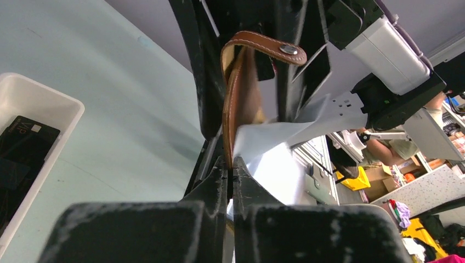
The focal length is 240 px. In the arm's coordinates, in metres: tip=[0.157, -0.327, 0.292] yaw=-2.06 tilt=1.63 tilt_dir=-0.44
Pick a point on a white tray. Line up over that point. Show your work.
White tray: at (29, 99)
Spot straight below the gripper: below the picture
Gap right in the picture ≈ -0.165 m
Gap up in the picture ≈ 0.172 m
Picture right, in the arm's axes = (cos(yaw), sin(yaw)) = (cos(-2.06), sin(-2.06)) = (-0.470, -0.883)
Picture up, in the arm's axes = (-sin(yaw), cos(yaw)) = (0.883, -0.470)
Move = gap right * picture right + gap up * picture up = -0.165 * (-0.470, -0.883) + 0.172 * (0.883, -0.470) = (0.229, 0.065) m
Target = tip + move = (0.157, -0.327) + (0.229, 0.065) = (0.386, -0.262) m
Distance to move = sqrt(0.229^2 + 0.065^2) = 0.238 m
Lined up before the move (within 0.02 m)? 0.238 >= 0.02, so no
